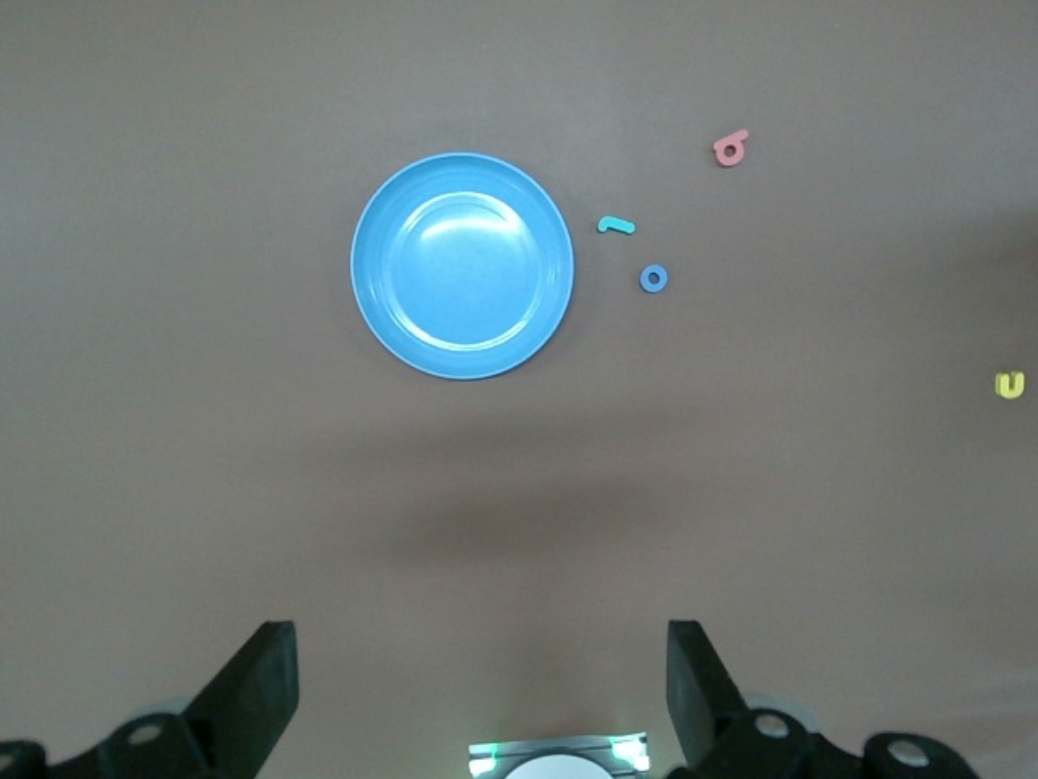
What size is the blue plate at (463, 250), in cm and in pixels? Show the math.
Real span ≈ 19.8 cm
Opposite edges: (463, 153), (463, 378)
Apparent span = 378 - 153 = 225 px
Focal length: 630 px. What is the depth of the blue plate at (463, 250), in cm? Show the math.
Depth = focal length · real span / apparent span = 630 · 19.8 / 225 = 55.4 cm
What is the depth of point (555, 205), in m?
0.546
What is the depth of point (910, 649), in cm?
66.2
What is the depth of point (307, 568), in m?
0.631
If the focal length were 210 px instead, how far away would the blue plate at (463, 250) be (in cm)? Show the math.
Depth = focal length · real span / apparent span = 210 · 19.8 / 225 = 18.5 cm
